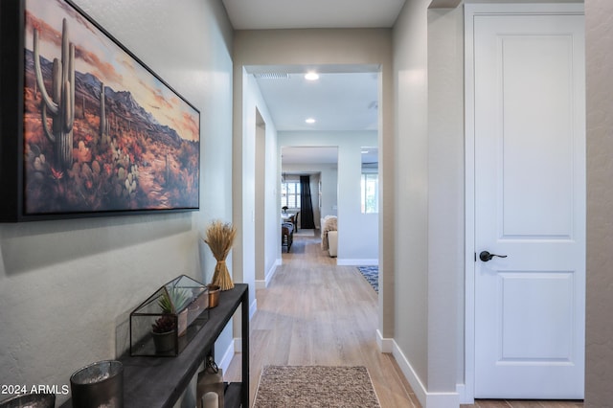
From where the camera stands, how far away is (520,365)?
6.15 ft

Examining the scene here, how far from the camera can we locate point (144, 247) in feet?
3.66

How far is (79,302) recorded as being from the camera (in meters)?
0.79

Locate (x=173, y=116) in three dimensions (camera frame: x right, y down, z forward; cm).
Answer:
(-59, -39, 132)

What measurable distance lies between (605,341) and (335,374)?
1.76 meters

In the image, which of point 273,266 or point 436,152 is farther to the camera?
point 273,266

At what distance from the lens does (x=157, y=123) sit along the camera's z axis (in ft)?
3.84

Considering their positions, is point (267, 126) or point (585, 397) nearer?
point (585, 397)

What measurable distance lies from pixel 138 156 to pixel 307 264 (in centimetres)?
512

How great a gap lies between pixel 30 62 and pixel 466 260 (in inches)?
83.1

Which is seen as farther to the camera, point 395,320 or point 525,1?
point 395,320

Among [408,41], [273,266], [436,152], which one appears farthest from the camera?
[273,266]

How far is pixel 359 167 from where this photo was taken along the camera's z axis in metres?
5.82

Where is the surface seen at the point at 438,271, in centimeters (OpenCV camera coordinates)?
(78, 40, 175)

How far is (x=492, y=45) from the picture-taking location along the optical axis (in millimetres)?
1854

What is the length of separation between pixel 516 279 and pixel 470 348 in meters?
0.52

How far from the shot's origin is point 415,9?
198 cm

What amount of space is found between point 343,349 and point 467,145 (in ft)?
6.25

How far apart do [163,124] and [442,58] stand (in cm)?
159

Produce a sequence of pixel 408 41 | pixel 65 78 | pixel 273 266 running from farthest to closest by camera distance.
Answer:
pixel 273 266 → pixel 408 41 → pixel 65 78

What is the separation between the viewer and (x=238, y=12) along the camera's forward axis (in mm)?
2330

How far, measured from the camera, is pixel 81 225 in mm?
798

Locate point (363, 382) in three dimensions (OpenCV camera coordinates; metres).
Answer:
(0.40, 1.25, 2.06)
